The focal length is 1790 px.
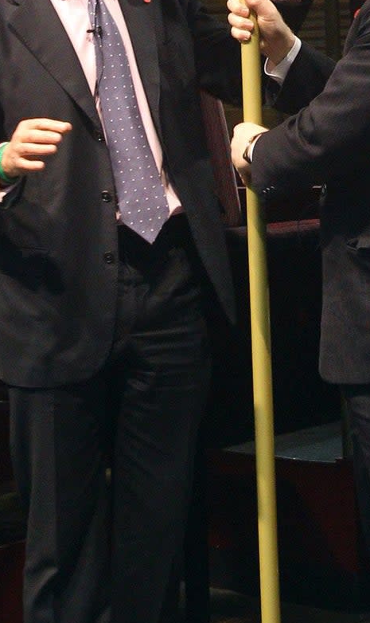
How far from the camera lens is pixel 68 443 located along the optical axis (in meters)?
3.21

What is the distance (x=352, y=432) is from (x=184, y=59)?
0.76 m

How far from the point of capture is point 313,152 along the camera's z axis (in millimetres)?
2896

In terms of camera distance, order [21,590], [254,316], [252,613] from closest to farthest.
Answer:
[254,316]
[21,590]
[252,613]

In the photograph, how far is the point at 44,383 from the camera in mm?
3172

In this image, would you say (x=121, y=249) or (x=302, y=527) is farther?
(x=302, y=527)

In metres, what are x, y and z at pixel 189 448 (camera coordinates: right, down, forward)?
(0.01, 0.26, 3.34)

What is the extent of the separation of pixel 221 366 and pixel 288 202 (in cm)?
83

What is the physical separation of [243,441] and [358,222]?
5.59ft

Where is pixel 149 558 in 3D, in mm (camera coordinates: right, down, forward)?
(-65, 459, 3343)

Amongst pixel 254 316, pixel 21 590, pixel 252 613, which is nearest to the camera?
pixel 254 316

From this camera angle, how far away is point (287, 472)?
4.33m

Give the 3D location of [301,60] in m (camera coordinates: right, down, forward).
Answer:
(0.21, -0.45, 3.21)

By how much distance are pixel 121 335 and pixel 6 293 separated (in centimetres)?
22

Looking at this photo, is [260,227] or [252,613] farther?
[252,613]

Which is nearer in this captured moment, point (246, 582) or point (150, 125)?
point (150, 125)

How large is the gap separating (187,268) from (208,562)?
2.98 feet

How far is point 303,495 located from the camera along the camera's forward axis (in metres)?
4.31

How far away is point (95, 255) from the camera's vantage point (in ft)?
10.4

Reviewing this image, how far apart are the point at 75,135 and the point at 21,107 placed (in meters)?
0.11

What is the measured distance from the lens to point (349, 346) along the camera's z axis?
2.98m

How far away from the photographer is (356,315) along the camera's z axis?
2961 millimetres

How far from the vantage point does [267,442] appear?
3021 millimetres
